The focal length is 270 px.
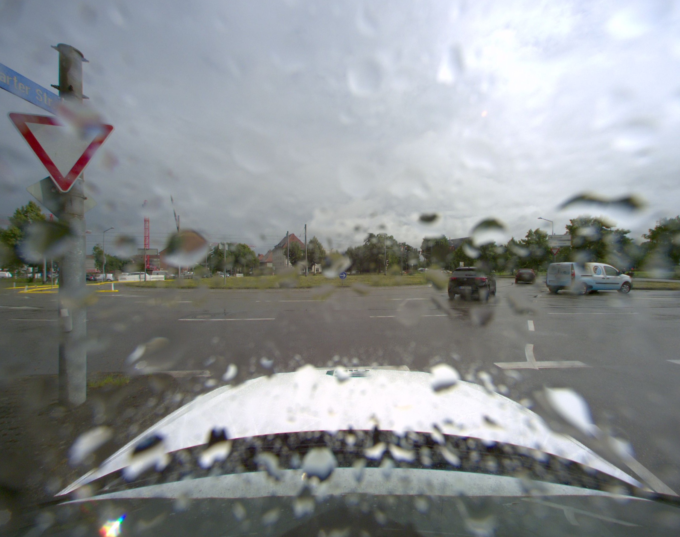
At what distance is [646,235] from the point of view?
53.4 meters

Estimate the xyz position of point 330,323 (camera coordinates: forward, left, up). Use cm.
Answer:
(739, 25, -151)

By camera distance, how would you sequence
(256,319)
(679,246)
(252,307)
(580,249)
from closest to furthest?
1. (256,319)
2. (252,307)
3. (580,249)
4. (679,246)

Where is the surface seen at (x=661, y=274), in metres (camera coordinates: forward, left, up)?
(41.58, -51.44, -0.96)

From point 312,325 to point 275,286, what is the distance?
39.7 ft

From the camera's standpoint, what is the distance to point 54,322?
805 cm

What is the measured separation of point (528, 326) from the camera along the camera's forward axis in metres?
6.72

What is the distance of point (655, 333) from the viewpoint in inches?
232

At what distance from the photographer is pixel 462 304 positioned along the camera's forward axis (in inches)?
471

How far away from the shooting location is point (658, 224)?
50868 mm

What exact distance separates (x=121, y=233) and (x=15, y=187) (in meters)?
0.90

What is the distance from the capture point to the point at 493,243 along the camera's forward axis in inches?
2305

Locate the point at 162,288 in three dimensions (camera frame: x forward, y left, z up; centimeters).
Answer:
(2031, 1341, -149)

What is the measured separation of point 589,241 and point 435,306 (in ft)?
149

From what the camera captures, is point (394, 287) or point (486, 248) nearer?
point (394, 287)

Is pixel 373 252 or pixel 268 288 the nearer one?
pixel 268 288

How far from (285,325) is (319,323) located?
0.90 m

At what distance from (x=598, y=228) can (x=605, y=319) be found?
4164 cm

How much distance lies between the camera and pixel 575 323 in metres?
7.19

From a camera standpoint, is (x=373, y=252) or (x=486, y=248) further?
(x=373, y=252)

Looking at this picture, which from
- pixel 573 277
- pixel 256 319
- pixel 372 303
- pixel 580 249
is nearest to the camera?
pixel 256 319

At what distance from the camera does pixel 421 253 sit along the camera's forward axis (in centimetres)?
6468

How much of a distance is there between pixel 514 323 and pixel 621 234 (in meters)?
46.5
